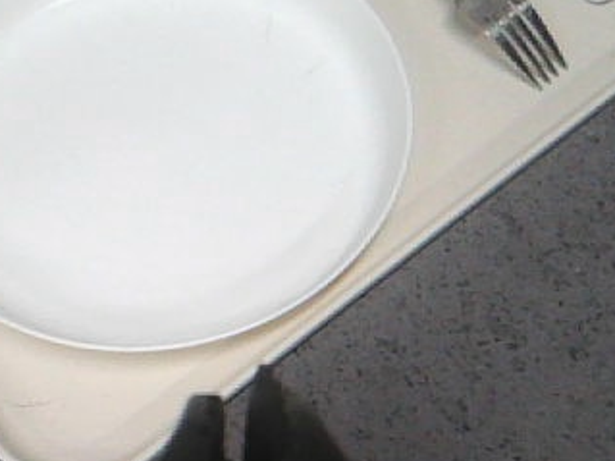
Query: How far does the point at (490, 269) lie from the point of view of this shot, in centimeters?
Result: Approx. 32.8 cm.
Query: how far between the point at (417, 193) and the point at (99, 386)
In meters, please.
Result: Approx. 0.130 m.
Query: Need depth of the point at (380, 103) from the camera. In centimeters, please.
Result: Approx. 34.7 cm.
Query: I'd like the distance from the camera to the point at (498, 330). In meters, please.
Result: Approx. 0.317 m.
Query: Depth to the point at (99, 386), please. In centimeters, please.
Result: Approx. 30.2 cm.
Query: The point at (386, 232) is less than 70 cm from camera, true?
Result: Yes.
